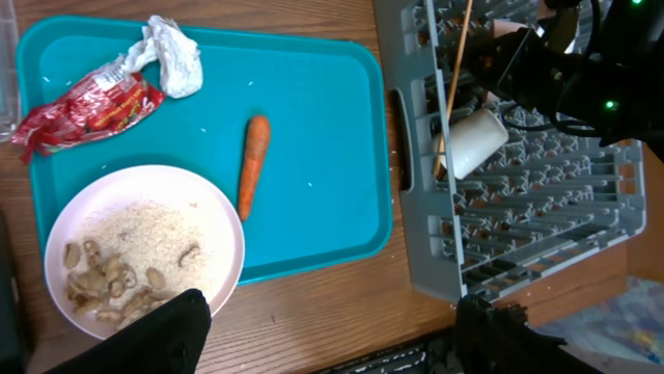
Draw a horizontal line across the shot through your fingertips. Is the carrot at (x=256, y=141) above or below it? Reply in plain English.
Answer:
The carrot at (x=256, y=141) appears above the fingertips in the shot.
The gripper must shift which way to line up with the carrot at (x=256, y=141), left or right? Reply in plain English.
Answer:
With respect to the fingers, the carrot at (x=256, y=141) is located on the left.
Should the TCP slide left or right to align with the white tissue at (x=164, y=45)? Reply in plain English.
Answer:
Relative to the gripper, the white tissue at (x=164, y=45) is on the left.
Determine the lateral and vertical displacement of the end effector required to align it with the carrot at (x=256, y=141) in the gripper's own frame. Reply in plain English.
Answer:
To line the gripper up with the carrot at (x=256, y=141) in its own frame, it should move 9.1 cm left and 5.5 cm down.
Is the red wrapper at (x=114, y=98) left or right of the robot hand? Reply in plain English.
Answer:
Relative to the gripper, the red wrapper at (x=114, y=98) is on the left.
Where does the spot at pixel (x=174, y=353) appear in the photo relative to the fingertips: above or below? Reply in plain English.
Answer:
In the photo, the spot at pixel (x=174, y=353) is below the fingertips.
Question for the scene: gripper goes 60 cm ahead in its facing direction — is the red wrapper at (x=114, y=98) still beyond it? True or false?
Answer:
False.
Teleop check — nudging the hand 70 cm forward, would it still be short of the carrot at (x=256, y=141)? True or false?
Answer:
False.
